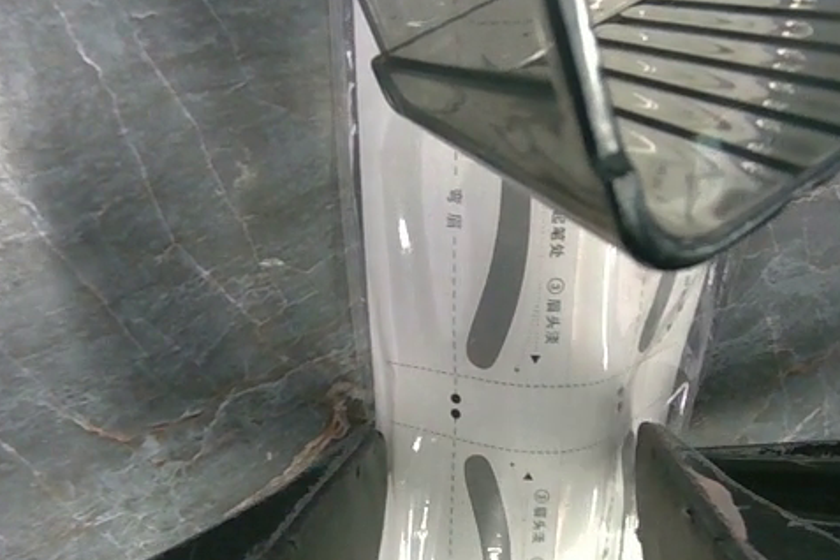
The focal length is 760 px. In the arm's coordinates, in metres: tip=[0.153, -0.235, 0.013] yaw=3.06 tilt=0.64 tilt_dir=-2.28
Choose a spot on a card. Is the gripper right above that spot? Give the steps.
Card: pixel (530, 331)
Where the gripper would land: (499, 438)
Gap right in the image ≈ 0.005 m
Gap up in the image ≈ 0.022 m
Image right, in the arm's axes = (cos(yaw), sin(yaw)) = (cos(3.06), sin(3.06)) = (-0.997, 0.082)
Image up, in the arm's axes = (-sin(yaw), cos(yaw)) = (-0.082, -0.997)
Move = gap right * image right + gap up * image up = 0.005 * (-0.997, 0.082) + 0.022 * (-0.082, -0.997) = (-0.007, -0.022) m
Goal = tip + move = (0.153, -0.235) + (-0.007, -0.022) = (0.146, -0.257) m
Distance to move = sqrt((-0.007)^2 + (-0.022)^2) = 0.023 m
Lined up (within 0.02 m)? 0.023 >= 0.02, so no
